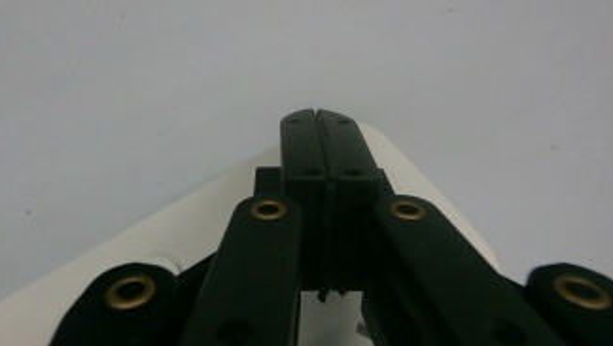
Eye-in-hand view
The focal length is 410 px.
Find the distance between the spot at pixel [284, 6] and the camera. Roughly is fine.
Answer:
19 cm.
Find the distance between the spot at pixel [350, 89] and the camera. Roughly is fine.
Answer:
17 cm.
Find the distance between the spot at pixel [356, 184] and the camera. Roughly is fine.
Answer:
8 cm.
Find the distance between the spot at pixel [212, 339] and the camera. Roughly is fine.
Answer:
5 cm.
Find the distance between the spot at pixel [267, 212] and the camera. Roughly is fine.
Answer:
8 cm.
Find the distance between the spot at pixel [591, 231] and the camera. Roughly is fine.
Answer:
14 cm.
